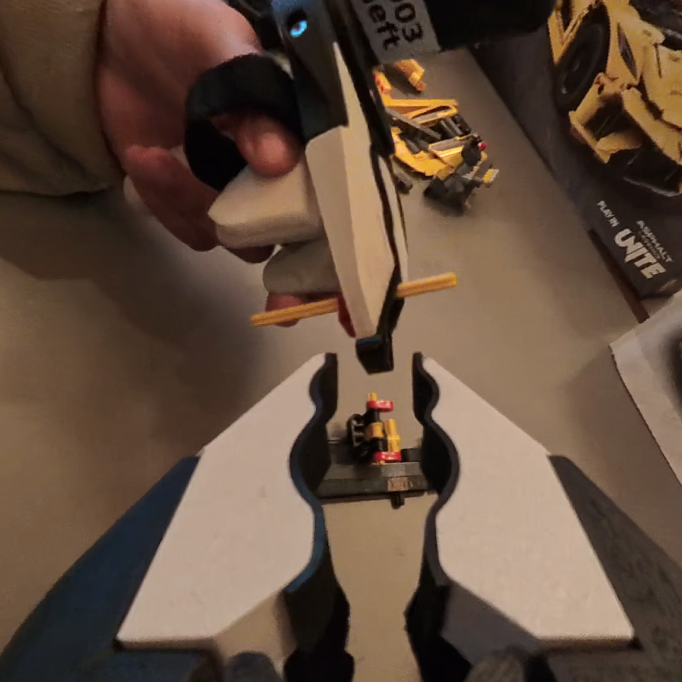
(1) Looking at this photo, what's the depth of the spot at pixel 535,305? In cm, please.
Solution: About 38.7 centimeters.
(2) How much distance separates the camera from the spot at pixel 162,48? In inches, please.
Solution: Maybe 8.5 inches.
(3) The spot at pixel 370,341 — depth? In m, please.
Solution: 0.146 meters, roughly.
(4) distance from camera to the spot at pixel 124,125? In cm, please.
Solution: Maybe 23.6 centimeters.
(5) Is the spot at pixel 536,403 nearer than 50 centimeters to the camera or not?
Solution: yes
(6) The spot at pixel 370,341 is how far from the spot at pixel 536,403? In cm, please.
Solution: Just about 22.6 centimeters.
